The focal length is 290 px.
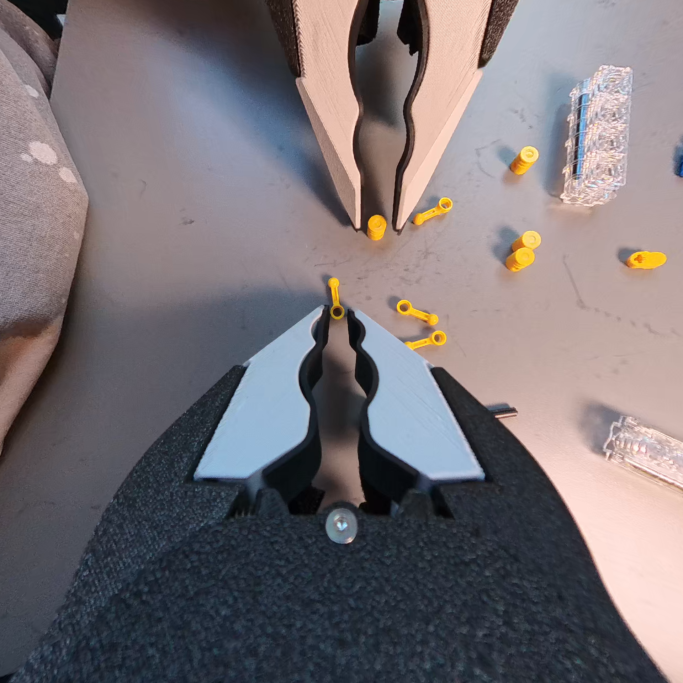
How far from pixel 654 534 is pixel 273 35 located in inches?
13.52

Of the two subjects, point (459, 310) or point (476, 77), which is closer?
point (476, 77)

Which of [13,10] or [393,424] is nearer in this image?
[393,424]

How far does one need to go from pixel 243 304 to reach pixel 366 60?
164mm

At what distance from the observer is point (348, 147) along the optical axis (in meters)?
0.121

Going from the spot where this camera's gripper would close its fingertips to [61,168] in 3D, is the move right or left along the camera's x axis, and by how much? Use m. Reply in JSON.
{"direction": "left", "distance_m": 0.142}

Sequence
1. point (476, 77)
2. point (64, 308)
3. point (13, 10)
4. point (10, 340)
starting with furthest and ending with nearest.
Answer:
point (13, 10) > point (64, 308) > point (10, 340) > point (476, 77)

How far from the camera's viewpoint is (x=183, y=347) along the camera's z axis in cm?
15.4

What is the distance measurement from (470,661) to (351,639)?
1.6 centimetres

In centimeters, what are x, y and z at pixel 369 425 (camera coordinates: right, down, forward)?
(0.7, 2.2, 7.6)

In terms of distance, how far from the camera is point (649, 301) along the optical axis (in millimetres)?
155

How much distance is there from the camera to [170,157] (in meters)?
0.165

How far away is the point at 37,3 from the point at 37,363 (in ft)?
0.960

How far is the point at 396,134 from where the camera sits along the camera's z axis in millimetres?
167

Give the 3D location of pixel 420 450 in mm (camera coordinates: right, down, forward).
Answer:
(19, 26, 69)

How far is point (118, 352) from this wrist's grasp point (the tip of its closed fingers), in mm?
121

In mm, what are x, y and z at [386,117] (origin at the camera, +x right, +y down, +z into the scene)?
(26, -131, 168)

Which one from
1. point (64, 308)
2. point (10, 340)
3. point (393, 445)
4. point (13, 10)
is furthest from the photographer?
point (13, 10)

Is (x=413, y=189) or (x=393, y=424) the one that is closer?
(x=393, y=424)

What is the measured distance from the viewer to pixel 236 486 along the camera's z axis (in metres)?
0.062

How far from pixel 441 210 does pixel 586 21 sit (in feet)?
0.507

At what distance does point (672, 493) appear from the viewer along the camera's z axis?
144 millimetres

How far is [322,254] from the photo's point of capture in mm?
159

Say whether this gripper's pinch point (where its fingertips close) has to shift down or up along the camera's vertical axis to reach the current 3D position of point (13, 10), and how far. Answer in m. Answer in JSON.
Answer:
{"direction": "up", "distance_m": 0.207}

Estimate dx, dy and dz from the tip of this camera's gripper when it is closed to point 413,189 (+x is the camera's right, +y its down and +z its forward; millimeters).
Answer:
(34, -57, -19)

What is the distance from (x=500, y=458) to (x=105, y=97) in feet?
0.875

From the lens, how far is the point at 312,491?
0.472 feet
